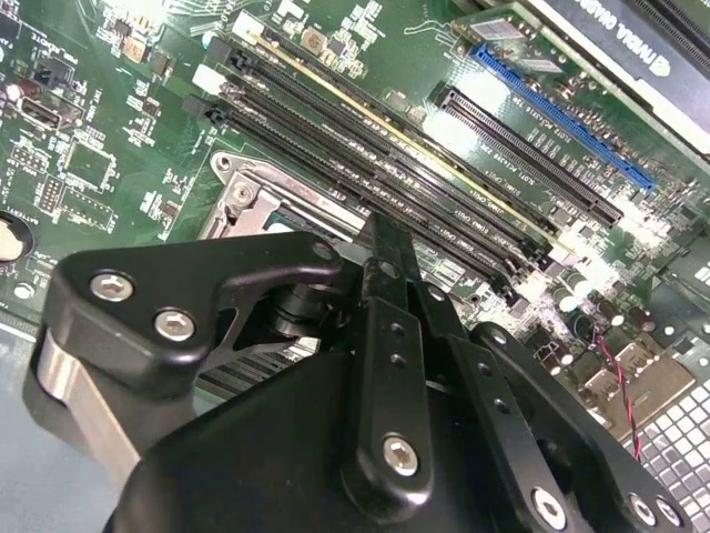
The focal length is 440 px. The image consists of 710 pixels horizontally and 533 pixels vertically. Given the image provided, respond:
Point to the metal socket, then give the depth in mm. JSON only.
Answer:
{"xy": [251, 200], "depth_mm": 178}

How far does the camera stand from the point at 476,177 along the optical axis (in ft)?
0.589

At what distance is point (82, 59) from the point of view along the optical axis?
0.522 ft

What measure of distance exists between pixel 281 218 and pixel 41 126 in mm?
99

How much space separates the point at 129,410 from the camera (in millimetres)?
67

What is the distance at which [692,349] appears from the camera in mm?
189

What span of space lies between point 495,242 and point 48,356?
0.166 meters

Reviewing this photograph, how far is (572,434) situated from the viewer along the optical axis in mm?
97

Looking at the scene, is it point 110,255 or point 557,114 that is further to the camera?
point 557,114

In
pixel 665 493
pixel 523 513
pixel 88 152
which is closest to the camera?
pixel 523 513

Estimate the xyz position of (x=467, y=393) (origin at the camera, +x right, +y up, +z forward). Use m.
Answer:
(0.023, -0.026, 0.087)

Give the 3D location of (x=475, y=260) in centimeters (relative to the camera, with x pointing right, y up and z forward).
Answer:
(5.4, 0.1, 19.4)

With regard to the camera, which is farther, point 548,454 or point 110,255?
point 548,454

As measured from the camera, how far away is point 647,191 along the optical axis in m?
0.184

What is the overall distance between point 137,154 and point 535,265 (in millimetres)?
170

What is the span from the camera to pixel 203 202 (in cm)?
18.4

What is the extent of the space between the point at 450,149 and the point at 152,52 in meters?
0.117

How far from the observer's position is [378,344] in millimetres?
87
